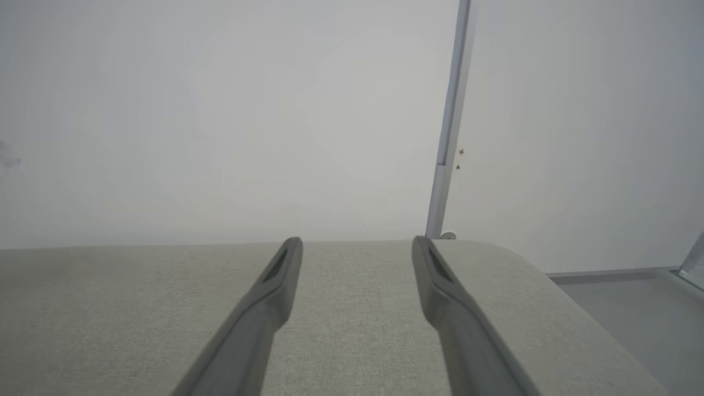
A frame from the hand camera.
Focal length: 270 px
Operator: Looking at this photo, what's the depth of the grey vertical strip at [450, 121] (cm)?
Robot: 59.8 cm
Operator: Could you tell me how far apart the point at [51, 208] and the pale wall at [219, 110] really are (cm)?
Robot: 42.6 cm
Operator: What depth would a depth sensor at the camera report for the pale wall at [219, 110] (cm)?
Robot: 51.6 cm
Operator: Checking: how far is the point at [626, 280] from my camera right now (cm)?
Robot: 93.2 cm
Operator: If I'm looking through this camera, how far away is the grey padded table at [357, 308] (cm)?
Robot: 32.4 cm
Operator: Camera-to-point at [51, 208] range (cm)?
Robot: 55.0 cm
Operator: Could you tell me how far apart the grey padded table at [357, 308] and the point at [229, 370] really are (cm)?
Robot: 28.1 cm
